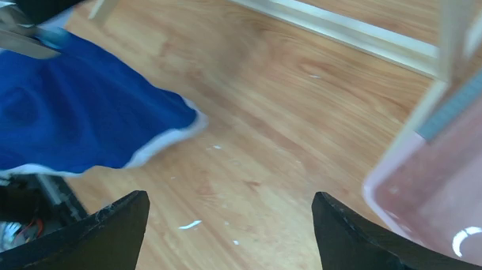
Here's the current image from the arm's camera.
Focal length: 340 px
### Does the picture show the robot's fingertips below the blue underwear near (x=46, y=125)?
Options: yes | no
yes

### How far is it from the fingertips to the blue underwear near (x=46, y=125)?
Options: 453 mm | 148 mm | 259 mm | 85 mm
259 mm

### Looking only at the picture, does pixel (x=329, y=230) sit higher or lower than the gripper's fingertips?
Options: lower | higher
lower

